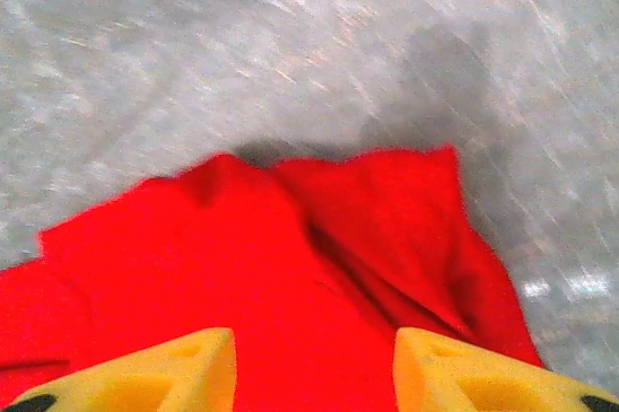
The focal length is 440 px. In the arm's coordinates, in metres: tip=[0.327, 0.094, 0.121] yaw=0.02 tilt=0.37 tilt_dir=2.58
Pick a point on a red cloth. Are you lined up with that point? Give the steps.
Red cloth: at (313, 256)
Spot straight below the gripper: (371, 243)
Offset right in the image ≈ -0.018 m
Offset up in the image ≈ -0.005 m
Image right, in the arm's axes = (cos(yaw), sin(yaw)) = (cos(0.02), sin(0.02)) = (1.000, 0.020)
Image up, in the arm's axes = (-sin(yaw), cos(yaw)) = (-0.020, 1.000)
Move = offset right × image right + offset up × image up = -0.018 × (1.000, 0.020) + (-0.005) × (-0.020, 1.000) = (-0.018, -0.005) m
New position = tip + move = (0.327, 0.094) + (-0.018, -0.005) = (0.309, 0.089) m
Length of the move = √((-0.018)² + (-0.005)²) = 0.019 m
Lined up (within 0.02 m)? 0.019 < 0.02, so yes
